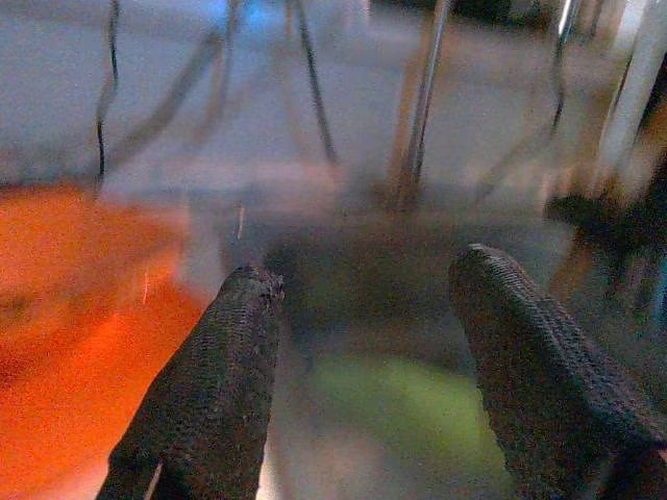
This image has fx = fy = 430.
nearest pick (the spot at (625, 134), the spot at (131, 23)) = The spot at (131, 23).
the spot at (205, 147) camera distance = 19.8 inches.
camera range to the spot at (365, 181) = 23.3 inches.
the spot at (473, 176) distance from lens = 26.2 inches.
